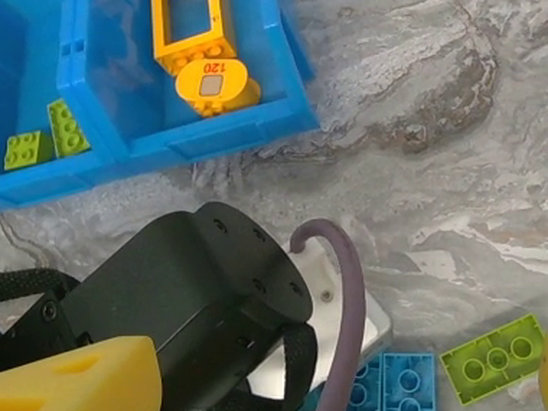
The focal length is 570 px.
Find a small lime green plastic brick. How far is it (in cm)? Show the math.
Pixel: (502, 356)
Opposite edges: (486, 335), (508, 383)
Apparent size = √((508 − 486)² + (383 − 335)²) = 53 px
True size ≈ 3.0 cm
Depth = focal length × true size / apparent size = 570 × 3.0 / 53 = 32.3 cm
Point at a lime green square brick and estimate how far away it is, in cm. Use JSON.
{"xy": [31, 147], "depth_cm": 48.6}
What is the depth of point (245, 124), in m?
0.408
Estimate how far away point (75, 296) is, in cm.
18.2
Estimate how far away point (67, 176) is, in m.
0.430
